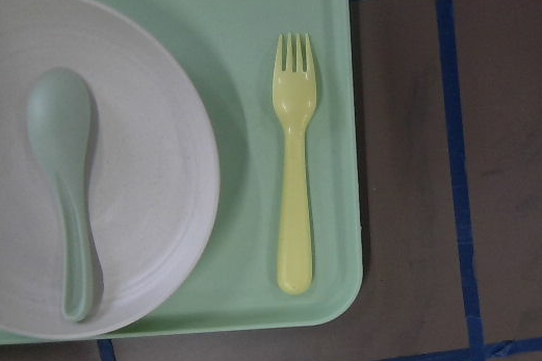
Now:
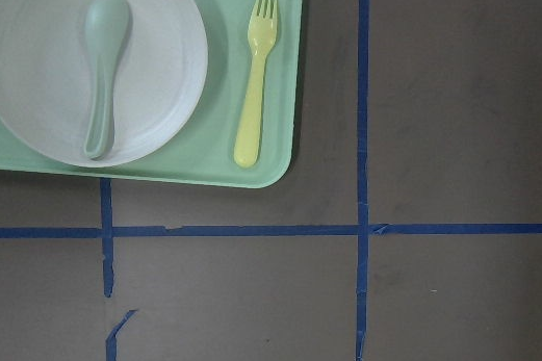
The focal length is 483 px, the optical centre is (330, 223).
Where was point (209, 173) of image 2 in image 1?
[246, 308]
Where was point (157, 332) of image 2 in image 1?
out of view
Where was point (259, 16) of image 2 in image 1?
[286, 69]
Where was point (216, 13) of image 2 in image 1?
[220, 73]
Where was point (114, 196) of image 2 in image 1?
[120, 355]
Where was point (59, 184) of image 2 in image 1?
[42, 352]
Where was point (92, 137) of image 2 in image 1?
[71, 290]
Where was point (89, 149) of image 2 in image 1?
[71, 308]
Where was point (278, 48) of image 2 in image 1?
[321, 112]
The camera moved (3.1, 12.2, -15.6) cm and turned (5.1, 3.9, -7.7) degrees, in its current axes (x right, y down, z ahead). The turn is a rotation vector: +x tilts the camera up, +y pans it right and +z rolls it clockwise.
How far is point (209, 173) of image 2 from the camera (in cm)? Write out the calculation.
In image 1: (246, 308)
Lens distortion: small
With the camera's turn undone = (246, 308) rotated by (-5.1, -3.9, 7.7) degrees = (196, 340)
Disparity in y = 340 - 173 = 167 px
Pixels from centre = 340 - 223 = 117 px
Depth = (focal length * move down - pixels from centre * move ahead) / disparity = (483 * 12.2 - 117 * (-15.6)) / 167 = (5892.6 - (-1825.2)) / 167 = 7717.8 / 167 = 46.2 cm
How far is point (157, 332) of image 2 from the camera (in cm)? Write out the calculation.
In image 1: out of view, so can't triangulate
Depth: about 47.6 cm
